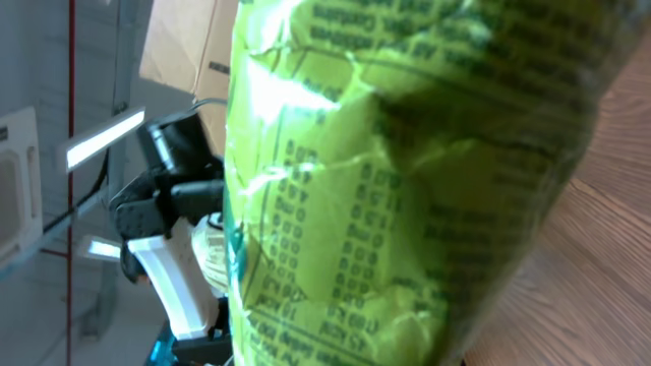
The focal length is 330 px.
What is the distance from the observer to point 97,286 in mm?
3963

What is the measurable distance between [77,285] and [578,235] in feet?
15.14

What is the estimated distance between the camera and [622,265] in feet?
1.26

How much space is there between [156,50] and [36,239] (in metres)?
2.41

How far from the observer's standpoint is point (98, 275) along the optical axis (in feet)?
12.84

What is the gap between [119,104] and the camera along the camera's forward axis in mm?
2929

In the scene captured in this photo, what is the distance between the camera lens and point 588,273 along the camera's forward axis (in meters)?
0.42

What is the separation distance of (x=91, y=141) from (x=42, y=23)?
2.890 feet

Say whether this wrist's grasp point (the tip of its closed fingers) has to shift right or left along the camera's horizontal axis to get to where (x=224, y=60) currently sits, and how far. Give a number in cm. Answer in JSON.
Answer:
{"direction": "left", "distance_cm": 25.2}

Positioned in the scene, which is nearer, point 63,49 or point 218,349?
point 218,349

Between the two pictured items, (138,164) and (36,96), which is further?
(138,164)

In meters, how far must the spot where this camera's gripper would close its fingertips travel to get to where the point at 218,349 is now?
0.46

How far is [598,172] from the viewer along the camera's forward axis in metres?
0.44

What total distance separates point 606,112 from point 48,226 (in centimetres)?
377.5

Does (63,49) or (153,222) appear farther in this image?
(63,49)

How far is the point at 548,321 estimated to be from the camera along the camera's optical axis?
451mm

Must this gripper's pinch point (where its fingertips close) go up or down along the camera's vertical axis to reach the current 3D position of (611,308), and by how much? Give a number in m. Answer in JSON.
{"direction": "down", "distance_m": 0.114}

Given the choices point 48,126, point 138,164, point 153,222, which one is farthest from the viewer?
point 138,164

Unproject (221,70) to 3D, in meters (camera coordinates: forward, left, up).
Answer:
(0.855, 0.263, 0.288)

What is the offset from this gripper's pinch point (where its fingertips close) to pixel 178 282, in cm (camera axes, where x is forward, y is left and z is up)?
(34.2, 19.1, -9.9)

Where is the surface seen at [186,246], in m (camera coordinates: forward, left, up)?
(0.438, 0.181, -0.087)

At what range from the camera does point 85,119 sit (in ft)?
9.65

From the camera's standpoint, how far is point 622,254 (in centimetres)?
38.7

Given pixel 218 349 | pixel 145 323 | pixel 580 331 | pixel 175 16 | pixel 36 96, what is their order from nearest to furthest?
pixel 580 331, pixel 218 349, pixel 175 16, pixel 36 96, pixel 145 323

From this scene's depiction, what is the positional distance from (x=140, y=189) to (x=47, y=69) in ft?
9.85

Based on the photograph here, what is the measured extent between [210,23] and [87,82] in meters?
2.67

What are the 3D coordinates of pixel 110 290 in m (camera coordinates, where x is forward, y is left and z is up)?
(4.152, 2.694, -1.381)
